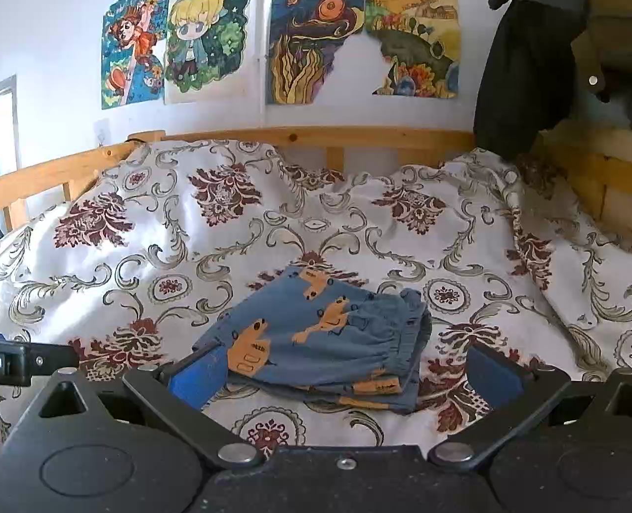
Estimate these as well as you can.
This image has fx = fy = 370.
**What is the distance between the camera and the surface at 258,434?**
The distance between the lens and the surface at 258,434 is 28.5 cm.

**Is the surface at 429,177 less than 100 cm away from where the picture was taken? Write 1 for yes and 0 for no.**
1

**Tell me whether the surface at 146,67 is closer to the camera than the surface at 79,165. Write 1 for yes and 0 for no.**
0

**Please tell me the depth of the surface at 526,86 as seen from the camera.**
The surface at 526,86 appears at a camera distance of 57.6 cm.

